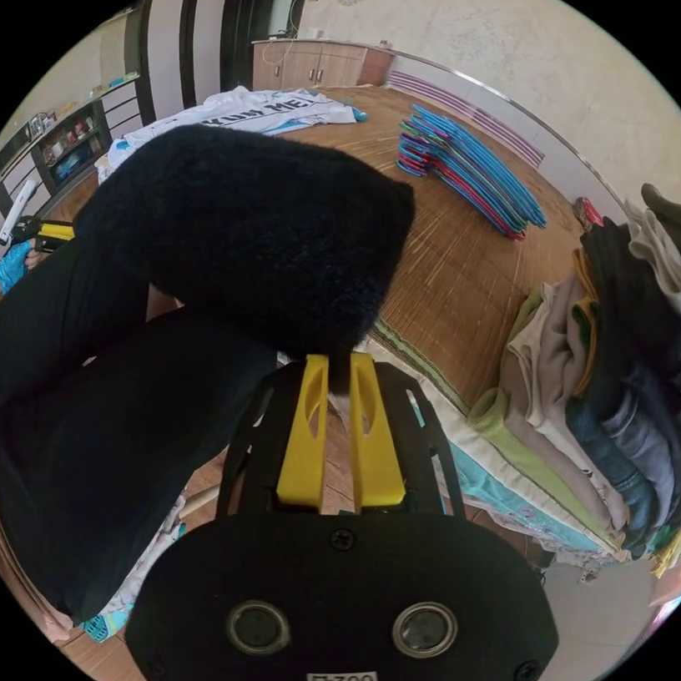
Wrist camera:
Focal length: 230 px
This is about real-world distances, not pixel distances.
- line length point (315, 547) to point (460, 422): 0.254 meters.
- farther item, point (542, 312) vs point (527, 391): Point (542, 312).
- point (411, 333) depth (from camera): 0.264 meters.
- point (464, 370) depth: 0.263 meters.
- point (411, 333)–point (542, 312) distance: 0.226 meters.
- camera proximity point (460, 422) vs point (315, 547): Point (315, 547).
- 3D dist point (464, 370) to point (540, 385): 0.094 meters.
